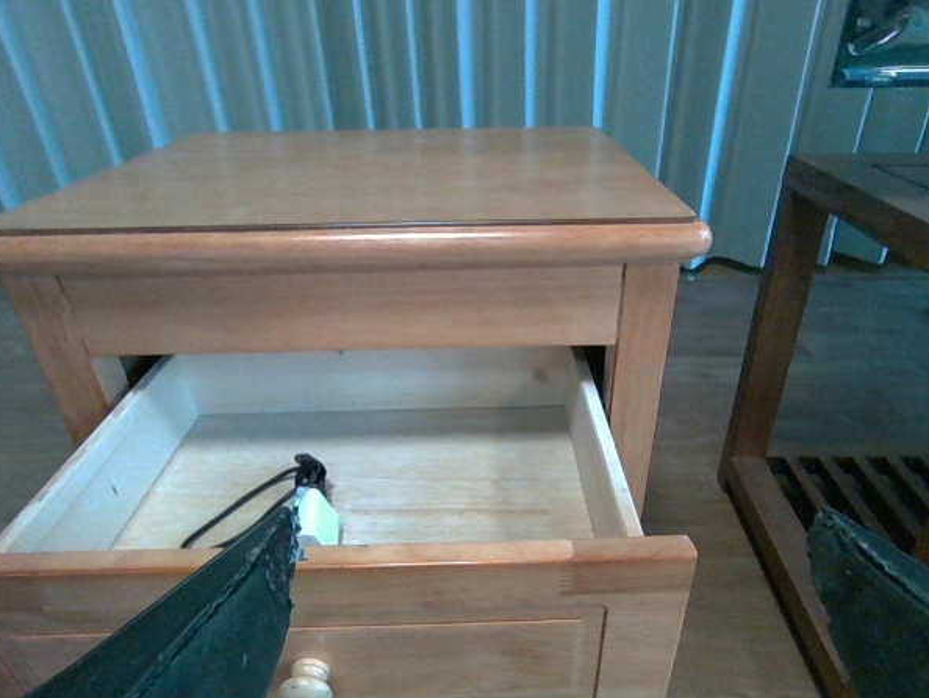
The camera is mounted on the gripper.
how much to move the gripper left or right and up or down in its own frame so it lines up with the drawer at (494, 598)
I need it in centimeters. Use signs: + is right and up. [-0.6, -16.3]
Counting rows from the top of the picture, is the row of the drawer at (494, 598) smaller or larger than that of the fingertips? larger
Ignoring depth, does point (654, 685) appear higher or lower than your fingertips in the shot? lower
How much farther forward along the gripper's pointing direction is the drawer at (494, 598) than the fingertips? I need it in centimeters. 12.5
